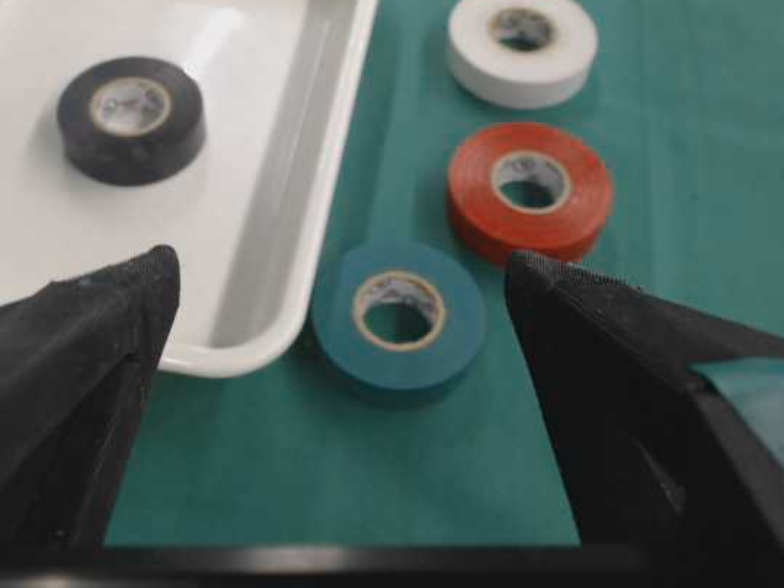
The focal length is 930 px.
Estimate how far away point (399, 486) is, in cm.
34.6
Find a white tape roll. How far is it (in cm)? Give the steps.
Location: (521, 41)
Edge pixels: (448, 45), (597, 45)
Apparent size = 597 - 448 = 149 px
Physical size ≈ 7.5 cm
Distance from the camera = focal length × physical size / apparent size = 930 × 7.5 / 149 = 46.8 cm
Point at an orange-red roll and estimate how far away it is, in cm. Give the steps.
Location: (534, 152)
Edge pixels: (448, 193), (613, 193)
Apparent size = 613 - 448 = 165 px
Physical size ≈ 7.3 cm
Distance from the camera = focal length × physical size / apparent size = 930 × 7.3 / 165 = 41.1 cm
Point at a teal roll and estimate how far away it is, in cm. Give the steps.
Location: (415, 275)
Edge pixels: (313, 322), (485, 322)
Apparent size = 485 - 313 = 172 px
Physical size ≈ 6.8 cm
Distance from the camera = focal length × physical size / apparent size = 930 × 6.8 / 172 = 36.8 cm
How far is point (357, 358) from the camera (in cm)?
35.6
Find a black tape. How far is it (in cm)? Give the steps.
Location: (131, 115)
Edge pixels: (59, 130), (202, 112)
Apparent size = √((202 - 59)² + (130 - 112)²) = 144 px
Physical size ≈ 6.4 cm
Distance from the camera = focal length × physical size / apparent size = 930 × 6.4 / 144 = 41.3 cm
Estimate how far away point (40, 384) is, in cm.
10.1
